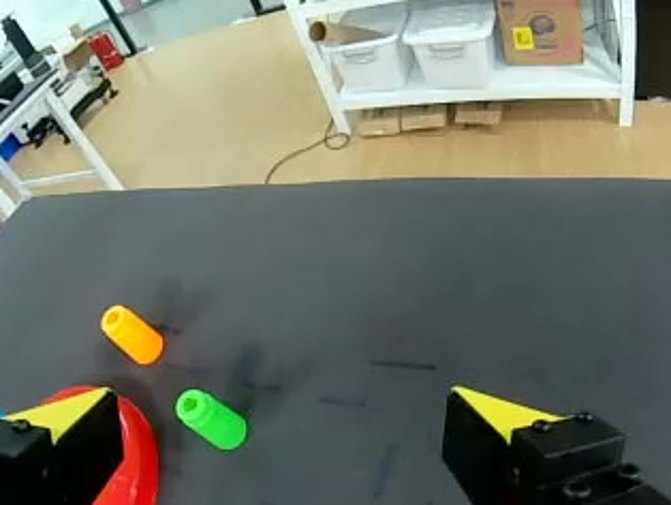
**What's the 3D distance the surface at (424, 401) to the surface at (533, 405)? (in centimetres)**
7.0

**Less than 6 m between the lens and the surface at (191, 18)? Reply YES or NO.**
YES

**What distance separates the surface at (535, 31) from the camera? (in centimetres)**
129.2

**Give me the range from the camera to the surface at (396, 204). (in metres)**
0.397

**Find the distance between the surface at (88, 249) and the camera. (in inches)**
20.4

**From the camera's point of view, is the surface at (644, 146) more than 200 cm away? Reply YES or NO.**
NO

